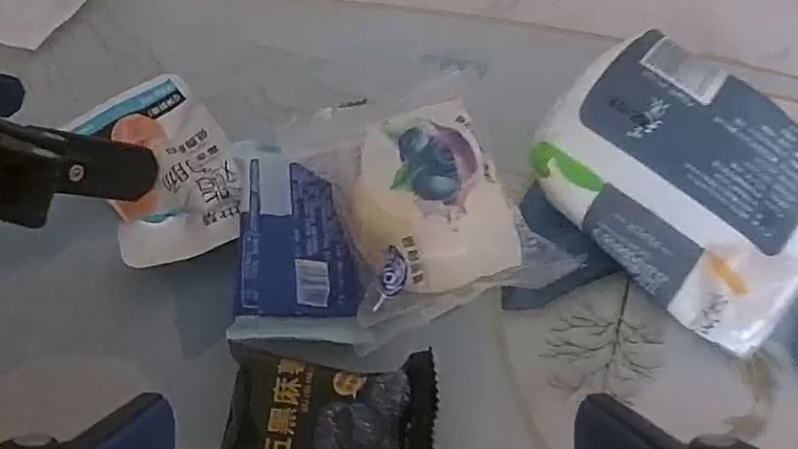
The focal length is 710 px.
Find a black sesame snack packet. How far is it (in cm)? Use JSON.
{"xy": [353, 436], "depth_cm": 20.6}
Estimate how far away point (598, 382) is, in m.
0.239
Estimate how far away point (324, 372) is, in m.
0.219
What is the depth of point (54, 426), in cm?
24.5
